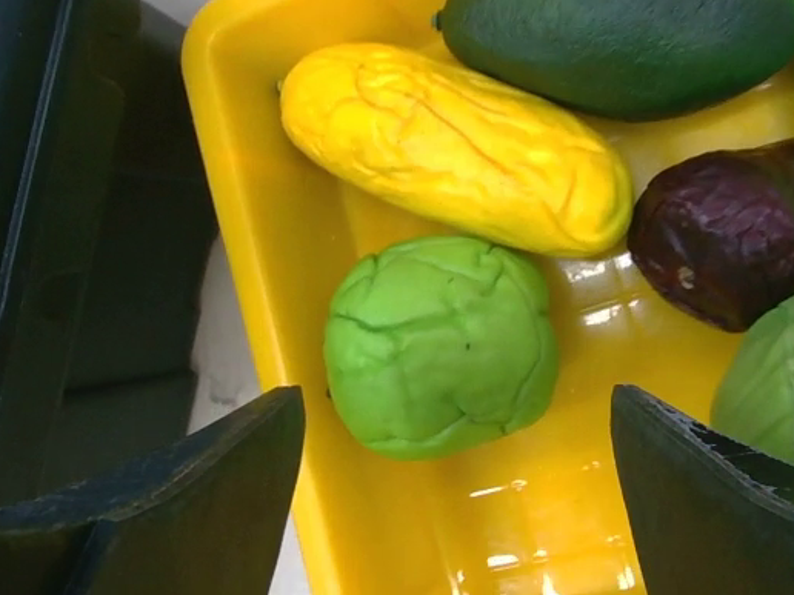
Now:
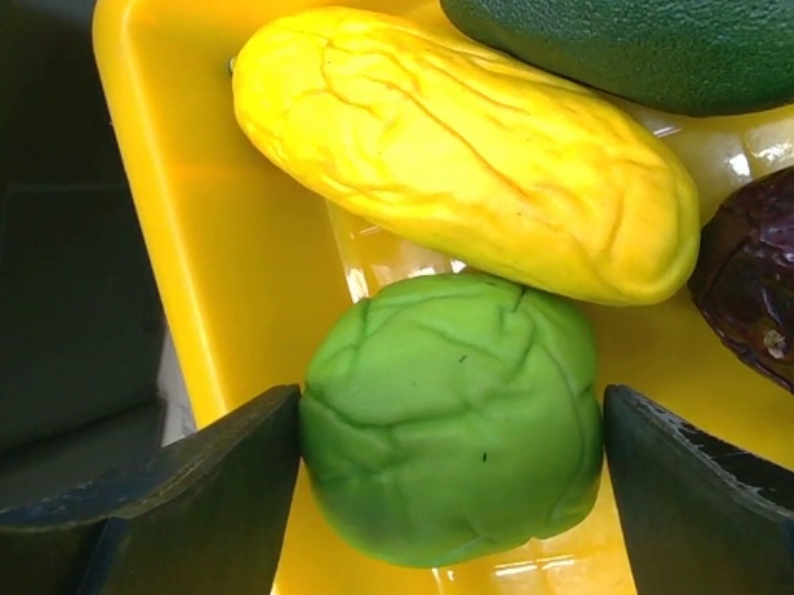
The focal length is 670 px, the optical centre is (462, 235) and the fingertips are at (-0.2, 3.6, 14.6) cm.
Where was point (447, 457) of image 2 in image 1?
[439, 347]
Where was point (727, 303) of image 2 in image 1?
[651, 252]
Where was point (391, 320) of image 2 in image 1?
[396, 259]
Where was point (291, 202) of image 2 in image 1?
[318, 191]
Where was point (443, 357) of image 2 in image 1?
[436, 280]
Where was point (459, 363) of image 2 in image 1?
[448, 283]
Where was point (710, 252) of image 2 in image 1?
[640, 215]
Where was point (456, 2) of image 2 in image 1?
[456, 37]
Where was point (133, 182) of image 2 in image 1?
[208, 164]
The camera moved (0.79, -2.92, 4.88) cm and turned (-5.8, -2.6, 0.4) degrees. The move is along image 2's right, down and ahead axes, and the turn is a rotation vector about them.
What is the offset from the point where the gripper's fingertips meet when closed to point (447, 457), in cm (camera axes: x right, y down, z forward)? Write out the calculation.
Match in image 1: (439, 347)
Lens distortion: small
Without the rotation = (439, 347) rotated by (5.8, 2.6, -0.4) degrees = (470, 278)
Shift in y = 278 - 457 = -179 px
Pixels from centre = 278 - 235 = 43 px
Depth = (focal length * move down - pixels from centre * move ahead) / shift = (670 * (-2.92) - 43 * 4.88) / (-179) = (-1956.4 - 209.84) / (-179) = -2166.24 / (-179) = 12.1 cm
Right of the camera = (x - centre x) * depth / focal length = (447 - 462) * 12.1 / 670 = -0.3 cm
Down from the camera = (y - centre y) * depth / focal length = (457 - 235) * 12.1 / 670 = 4.0 cm
From the fingertips = (right, down, depth) - fingertips = (-0.3, 4.0, 12.1) - (-0.2, 3.6, 14.6) = (-0.1, 0.4, -2.5) cm
Between the fingers? maybe
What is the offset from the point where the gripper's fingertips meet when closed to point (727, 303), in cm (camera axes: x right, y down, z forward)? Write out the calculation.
Match in image 1: (651, 252)
Lens distortion: small
Without the rotation = (651, 252) rotated by (5.8, 2.6, -0.4) degrees = (685, 182)
Shift in y = 182 - 303 = -121 px
Pixels from centre = 182 - 235 = -53 px
Depth = (focal length * move down - pixels from centre * move ahead) / shift = (670 * (-2.92) - (-53) * 4.88) / (-121) = (-1956.4 - (-258.64)) / (-121) = -1697.76 / (-121) = 14.0 cm
Right of the camera = (x - centre x) * depth / focal length = (727 - 462) * 14.0 / 670 = 5.5 cm
Down from the camera = (y - centre y) * depth / focal length = (303 - 235) * 14.0 / 670 = 1.4 cm
From the fingertips = (right, down, depth) - fingertips = (5.5, 1.4, 14.0) - (-0.2, 3.6, 14.6) = (5.7, -2.2, -0.6) cm
Between the fingers? no
